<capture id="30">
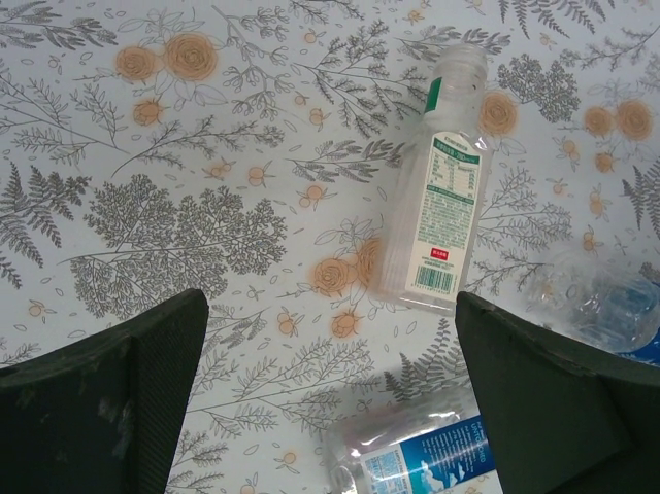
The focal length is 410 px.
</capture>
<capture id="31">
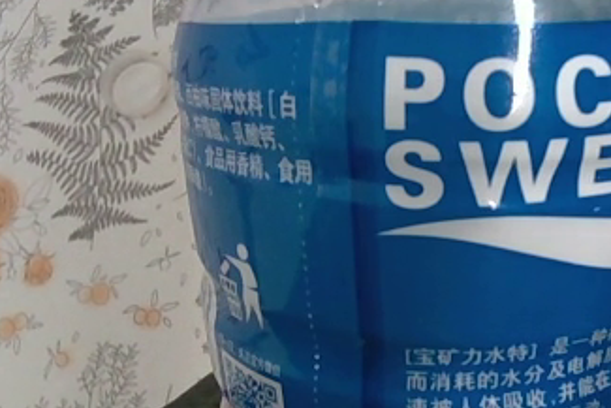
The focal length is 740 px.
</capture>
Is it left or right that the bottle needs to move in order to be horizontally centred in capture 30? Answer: left
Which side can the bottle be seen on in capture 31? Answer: right
